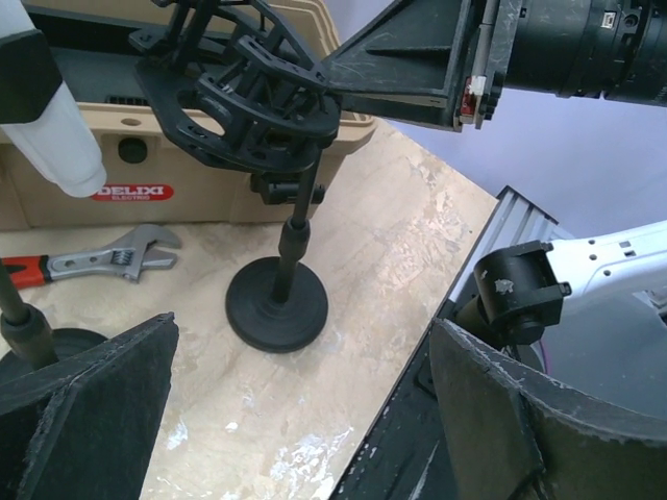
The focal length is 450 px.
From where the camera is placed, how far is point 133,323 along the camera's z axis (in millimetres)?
428

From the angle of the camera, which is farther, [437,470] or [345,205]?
[345,205]

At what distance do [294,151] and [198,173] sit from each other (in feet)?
0.718

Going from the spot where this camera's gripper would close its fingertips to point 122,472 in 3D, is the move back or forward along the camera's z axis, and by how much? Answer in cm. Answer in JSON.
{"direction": "back", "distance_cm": 4.3}

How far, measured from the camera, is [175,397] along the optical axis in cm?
40.4

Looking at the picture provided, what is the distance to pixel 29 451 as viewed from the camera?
7.1 cm

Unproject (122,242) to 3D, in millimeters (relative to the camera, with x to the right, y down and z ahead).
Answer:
(-221, -8, 464)

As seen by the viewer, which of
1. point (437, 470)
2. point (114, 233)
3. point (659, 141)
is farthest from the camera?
point (659, 141)

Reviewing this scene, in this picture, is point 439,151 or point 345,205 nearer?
point 345,205

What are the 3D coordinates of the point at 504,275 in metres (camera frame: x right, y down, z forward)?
(0.163, 0.024, 0.428)

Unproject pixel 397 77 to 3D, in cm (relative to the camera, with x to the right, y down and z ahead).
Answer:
(3.4, -9.2, 23.9)

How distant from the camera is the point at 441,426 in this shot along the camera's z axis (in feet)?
1.511

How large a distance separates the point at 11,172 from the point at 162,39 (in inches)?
8.89

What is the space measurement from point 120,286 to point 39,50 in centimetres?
32.5

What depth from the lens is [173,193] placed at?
0.449 m

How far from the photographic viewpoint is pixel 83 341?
15.56 inches

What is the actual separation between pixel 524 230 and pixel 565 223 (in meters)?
0.082

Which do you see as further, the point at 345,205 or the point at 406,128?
the point at 406,128

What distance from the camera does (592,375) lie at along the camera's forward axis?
563mm

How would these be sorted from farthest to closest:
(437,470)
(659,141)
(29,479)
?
(659,141), (437,470), (29,479)

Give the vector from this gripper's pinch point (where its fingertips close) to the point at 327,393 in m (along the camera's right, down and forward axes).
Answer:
(0.004, 0.119, 0.303)

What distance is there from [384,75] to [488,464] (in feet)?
0.661

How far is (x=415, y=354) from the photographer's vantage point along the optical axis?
0.511m

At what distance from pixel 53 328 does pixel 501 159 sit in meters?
0.636

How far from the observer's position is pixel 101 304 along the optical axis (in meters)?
0.429

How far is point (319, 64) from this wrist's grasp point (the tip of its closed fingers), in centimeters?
15.0

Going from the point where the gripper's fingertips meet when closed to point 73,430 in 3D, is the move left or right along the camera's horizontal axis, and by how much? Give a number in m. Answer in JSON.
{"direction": "left", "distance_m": 0.040}
